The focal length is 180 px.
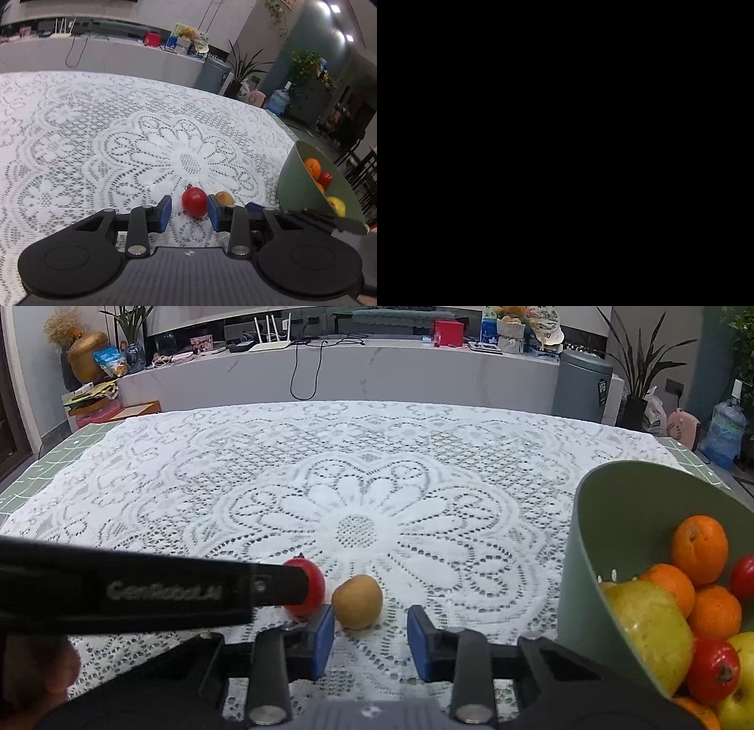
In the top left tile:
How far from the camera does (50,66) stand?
993 millimetres

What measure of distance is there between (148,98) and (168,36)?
1604 mm

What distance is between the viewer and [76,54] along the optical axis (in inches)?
41.27

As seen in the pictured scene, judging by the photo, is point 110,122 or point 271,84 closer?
point 110,122

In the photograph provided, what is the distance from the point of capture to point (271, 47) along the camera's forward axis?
182.3 centimetres

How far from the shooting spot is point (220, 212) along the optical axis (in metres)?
0.106

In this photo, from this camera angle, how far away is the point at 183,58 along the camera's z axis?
1.453 m

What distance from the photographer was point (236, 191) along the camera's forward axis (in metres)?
0.231

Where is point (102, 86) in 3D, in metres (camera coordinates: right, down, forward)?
(-0.173, -0.142, 0.303)

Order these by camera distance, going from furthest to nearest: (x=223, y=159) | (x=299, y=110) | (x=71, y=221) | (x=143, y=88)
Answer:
1. (x=299, y=110)
2. (x=143, y=88)
3. (x=223, y=159)
4. (x=71, y=221)

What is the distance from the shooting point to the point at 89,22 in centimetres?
104.9

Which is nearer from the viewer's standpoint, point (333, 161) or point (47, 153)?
point (47, 153)

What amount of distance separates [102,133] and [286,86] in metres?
2.625

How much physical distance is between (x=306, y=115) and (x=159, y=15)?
2.912m

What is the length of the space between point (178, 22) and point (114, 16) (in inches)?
25.04

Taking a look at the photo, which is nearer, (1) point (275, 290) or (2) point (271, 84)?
(1) point (275, 290)

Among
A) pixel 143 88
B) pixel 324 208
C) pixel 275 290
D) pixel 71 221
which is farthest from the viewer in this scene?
pixel 143 88

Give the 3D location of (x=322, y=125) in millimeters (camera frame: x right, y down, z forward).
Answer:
(3498, -816, 3571)

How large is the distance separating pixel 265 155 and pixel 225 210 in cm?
27.8

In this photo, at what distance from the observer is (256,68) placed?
2.030m

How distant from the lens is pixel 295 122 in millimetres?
2701

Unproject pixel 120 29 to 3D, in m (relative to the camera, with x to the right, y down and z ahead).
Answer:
(-0.652, -1.219, 1.252)

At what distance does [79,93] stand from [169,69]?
1416 millimetres
